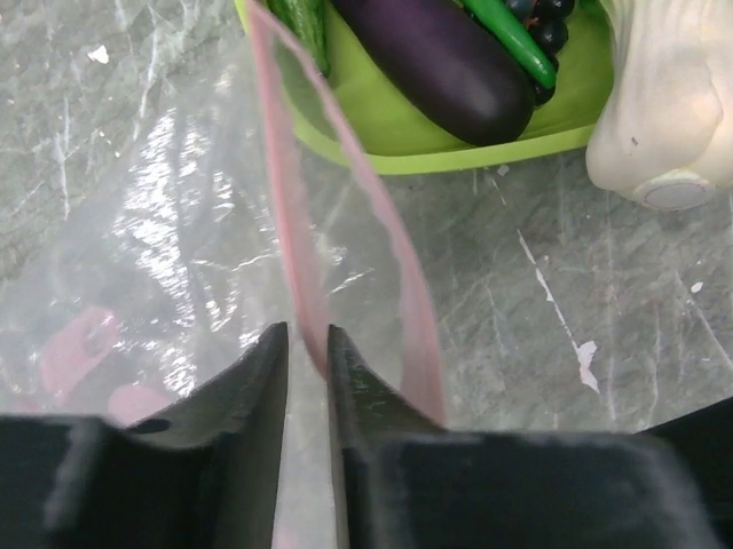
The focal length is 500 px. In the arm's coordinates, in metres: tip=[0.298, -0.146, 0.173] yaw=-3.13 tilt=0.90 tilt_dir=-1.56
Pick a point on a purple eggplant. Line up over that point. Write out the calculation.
Purple eggplant: at (439, 56)
Going straight down, the gripper lands at: (318, 307)
Error right in the image ≈ 0.061 m
Error up in the image ≈ 0.129 m
Image right, in the arm's axes = (cos(yaw), sin(yaw)) = (cos(-3.13), sin(-3.13)) = (-1.000, -0.012)
Image up, in the arm's axes = (-sin(yaw), cos(yaw)) = (0.012, -1.000)
Move = error right × image right + error up × image up = 0.061 × (-1.000, -0.012) + 0.129 × (0.012, -1.000) = (-0.059, -0.130) m
New position = tip + move = (0.298, -0.146) + (-0.059, -0.130) = (0.239, -0.276) m
Distance to move = √((-0.059)² + (-0.130)²) = 0.143 m
Lined up to begin with (within 0.02 m)? 0.143 ≥ 0.02, so no
